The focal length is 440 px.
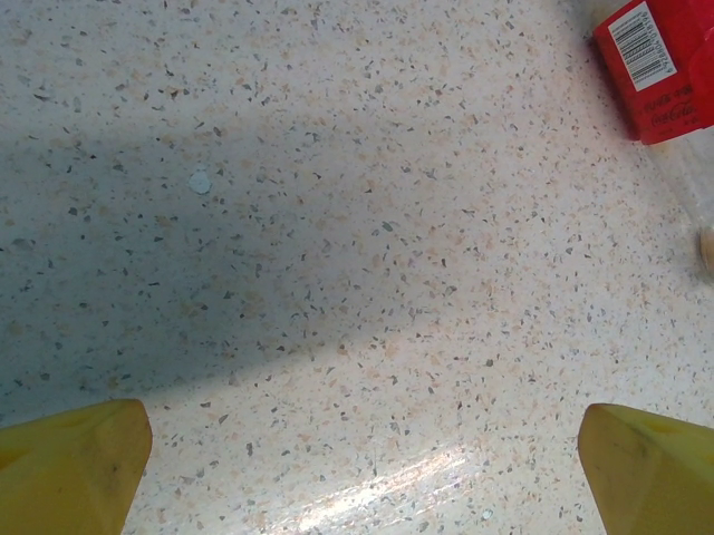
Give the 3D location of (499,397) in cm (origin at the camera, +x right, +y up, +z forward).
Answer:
(6.1, -5.6, 18.7)

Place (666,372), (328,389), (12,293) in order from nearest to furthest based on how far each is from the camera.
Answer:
1. (12,293)
2. (328,389)
3. (666,372)

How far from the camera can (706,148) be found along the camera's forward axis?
25.5cm

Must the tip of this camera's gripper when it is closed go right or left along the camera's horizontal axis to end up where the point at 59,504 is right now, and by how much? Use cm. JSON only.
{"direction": "left", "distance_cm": 4.9}

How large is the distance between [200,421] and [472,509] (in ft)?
0.380

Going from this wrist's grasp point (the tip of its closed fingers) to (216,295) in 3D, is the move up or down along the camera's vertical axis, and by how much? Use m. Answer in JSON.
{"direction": "up", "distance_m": 0.024}

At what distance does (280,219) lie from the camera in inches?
6.30

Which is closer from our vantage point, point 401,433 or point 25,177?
point 25,177

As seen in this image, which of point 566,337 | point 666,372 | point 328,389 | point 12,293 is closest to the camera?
point 12,293

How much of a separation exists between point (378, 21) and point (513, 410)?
177 mm

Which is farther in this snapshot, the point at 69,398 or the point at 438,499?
the point at 438,499

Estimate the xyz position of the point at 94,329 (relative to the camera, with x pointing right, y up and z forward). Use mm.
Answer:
(-83, -20, 135)

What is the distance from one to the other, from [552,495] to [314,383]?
0.406 feet

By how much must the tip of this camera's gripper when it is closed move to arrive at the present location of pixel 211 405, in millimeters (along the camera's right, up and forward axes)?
(-50, -12, 53)

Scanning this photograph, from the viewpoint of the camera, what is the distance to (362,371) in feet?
0.543

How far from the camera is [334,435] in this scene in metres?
0.160

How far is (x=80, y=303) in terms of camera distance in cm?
13.5

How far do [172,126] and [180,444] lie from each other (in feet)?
0.351

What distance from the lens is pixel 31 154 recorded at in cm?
13.4

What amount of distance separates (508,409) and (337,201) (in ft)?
0.380

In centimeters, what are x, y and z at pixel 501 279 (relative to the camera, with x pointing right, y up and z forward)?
(6.4, -0.5, 19.3)

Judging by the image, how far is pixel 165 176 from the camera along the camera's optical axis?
5.79 inches

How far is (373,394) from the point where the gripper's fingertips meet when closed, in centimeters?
7.5

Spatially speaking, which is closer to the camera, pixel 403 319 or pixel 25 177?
pixel 25 177

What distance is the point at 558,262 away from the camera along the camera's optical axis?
8.11 inches

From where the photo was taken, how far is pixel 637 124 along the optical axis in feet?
0.728

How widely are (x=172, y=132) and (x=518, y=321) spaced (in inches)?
6.30
